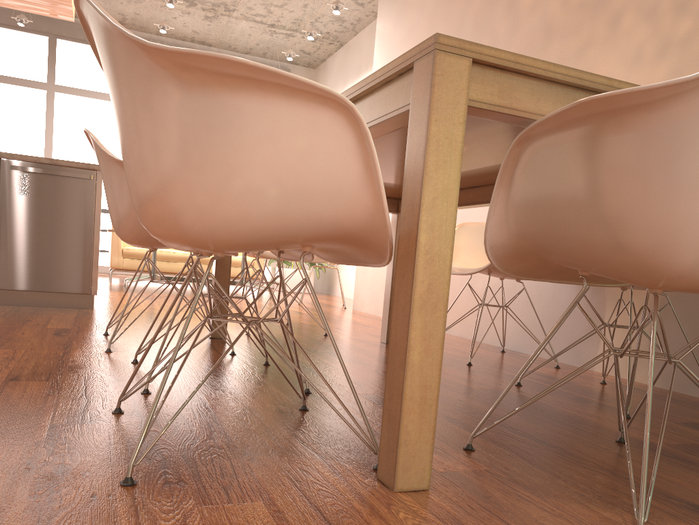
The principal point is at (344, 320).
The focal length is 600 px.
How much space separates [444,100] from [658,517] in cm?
84

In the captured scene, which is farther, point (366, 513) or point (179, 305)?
point (179, 305)

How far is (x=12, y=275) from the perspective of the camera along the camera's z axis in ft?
11.8

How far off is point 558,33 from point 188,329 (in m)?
2.55

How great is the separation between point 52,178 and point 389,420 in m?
3.28

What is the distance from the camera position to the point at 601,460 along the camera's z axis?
4.66 ft

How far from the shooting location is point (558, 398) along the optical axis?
7.01ft

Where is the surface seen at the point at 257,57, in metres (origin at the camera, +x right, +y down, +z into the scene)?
(-1.30, -3.93, 9.01)

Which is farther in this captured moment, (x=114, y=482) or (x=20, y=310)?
(x=20, y=310)

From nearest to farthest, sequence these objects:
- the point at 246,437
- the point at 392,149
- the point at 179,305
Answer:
1. the point at 246,437
2. the point at 179,305
3. the point at 392,149

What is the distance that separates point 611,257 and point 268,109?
2.20ft

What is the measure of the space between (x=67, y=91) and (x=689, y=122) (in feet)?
28.8

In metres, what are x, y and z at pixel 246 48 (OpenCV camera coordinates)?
(-1.42, -3.92, 8.70)

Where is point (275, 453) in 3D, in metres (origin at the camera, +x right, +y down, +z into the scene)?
(-0.15, 0.28, 1.27)

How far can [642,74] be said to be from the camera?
274 cm

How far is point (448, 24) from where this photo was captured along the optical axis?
4.33 meters

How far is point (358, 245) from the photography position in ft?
4.01

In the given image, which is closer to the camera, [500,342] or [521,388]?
[521,388]

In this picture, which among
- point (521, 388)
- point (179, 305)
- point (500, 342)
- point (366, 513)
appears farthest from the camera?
point (500, 342)

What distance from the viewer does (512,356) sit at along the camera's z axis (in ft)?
10.6

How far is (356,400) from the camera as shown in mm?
1231

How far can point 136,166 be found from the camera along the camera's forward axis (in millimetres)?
1118

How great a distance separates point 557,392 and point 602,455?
816mm
